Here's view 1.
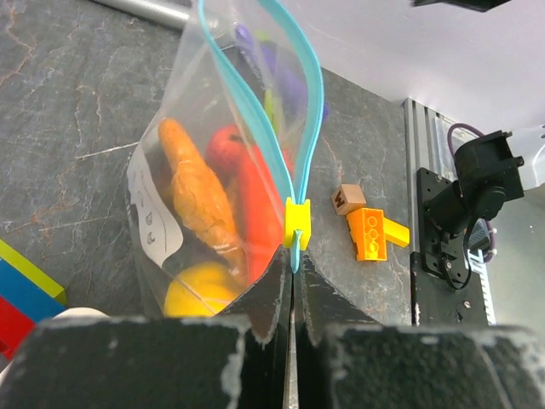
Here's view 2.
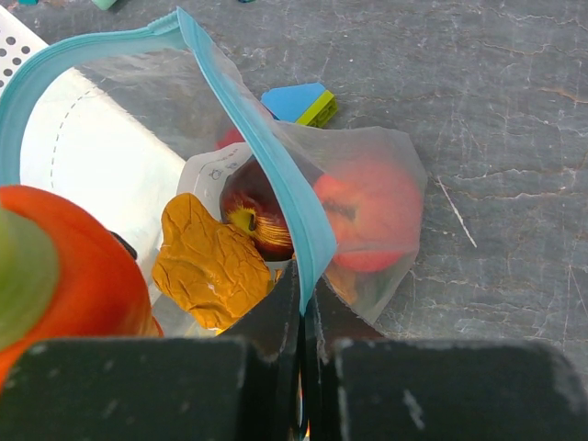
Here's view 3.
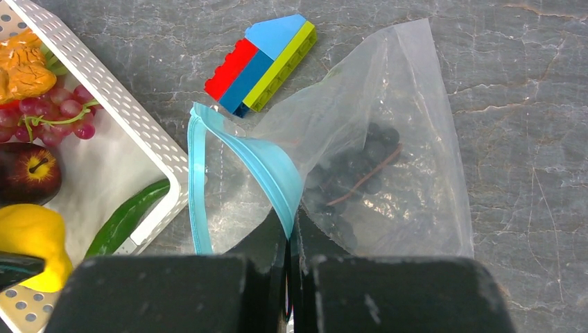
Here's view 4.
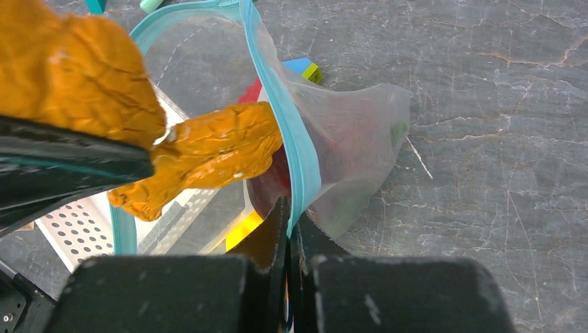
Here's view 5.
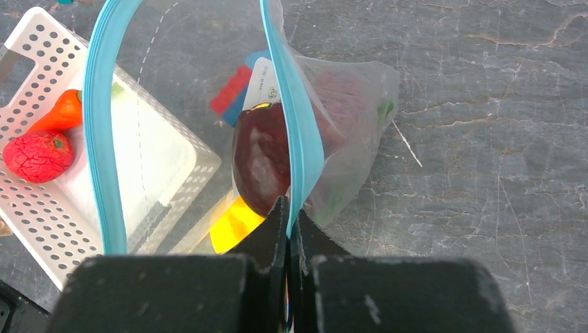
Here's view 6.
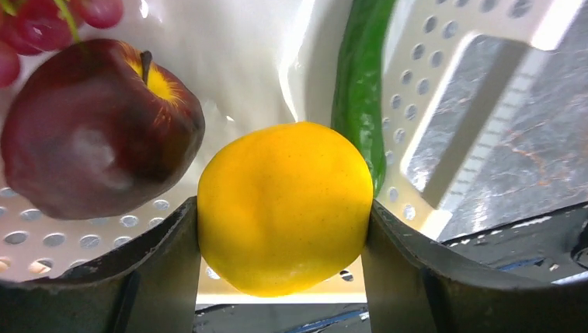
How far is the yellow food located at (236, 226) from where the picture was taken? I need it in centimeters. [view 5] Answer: approximately 25 centimetres
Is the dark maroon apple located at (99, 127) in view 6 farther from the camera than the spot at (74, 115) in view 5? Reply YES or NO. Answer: NO
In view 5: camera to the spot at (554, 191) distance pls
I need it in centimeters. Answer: approximately 29 centimetres
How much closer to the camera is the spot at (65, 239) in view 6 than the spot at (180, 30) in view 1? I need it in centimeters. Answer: 42 centimetres
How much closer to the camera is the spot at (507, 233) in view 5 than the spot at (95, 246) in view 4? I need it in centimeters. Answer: 7 centimetres
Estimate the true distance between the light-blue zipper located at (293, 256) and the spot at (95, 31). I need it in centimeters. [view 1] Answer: approximately 52 centimetres
